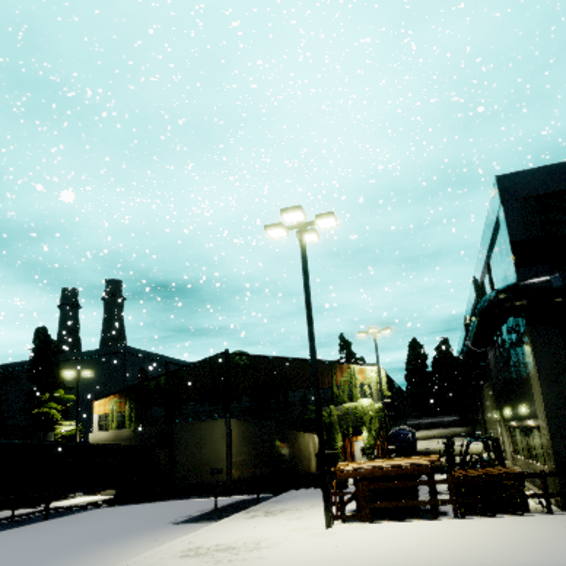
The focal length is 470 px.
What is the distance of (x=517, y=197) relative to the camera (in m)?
15.8

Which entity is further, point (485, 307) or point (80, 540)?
point (80, 540)

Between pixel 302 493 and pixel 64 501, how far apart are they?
70.0ft

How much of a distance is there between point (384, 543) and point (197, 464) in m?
10.4

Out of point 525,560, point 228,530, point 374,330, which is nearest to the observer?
point 525,560

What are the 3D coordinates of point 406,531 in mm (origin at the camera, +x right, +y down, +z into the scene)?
(3299, 6685, 11536)

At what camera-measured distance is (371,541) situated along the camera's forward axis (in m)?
10.8

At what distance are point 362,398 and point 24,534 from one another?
21.1m

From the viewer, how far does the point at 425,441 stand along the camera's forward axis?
3033 cm

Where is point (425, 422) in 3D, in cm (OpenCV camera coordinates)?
(1302, 1294, 4041)

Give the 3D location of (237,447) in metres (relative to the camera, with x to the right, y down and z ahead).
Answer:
(-1.90, 7.16, 19.39)

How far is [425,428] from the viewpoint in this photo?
40085mm

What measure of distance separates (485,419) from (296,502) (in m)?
20.2

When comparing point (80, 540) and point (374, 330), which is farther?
point (374, 330)

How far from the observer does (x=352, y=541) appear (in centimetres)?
1103

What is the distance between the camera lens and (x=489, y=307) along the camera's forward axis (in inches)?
591

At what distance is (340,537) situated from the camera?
11670 mm

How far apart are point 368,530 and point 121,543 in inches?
347

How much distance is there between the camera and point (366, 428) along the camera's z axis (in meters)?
31.4

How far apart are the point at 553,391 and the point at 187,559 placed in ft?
38.0

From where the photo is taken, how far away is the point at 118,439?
123 ft

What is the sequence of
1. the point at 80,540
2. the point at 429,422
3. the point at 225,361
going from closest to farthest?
the point at 80,540 < the point at 225,361 < the point at 429,422
